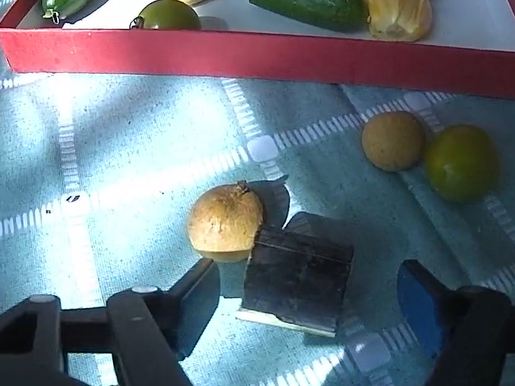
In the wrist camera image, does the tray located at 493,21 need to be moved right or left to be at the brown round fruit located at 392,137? left
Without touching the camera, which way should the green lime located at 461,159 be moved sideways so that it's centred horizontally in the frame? left
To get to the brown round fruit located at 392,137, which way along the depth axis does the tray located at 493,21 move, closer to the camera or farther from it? closer
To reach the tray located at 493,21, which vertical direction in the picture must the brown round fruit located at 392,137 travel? up
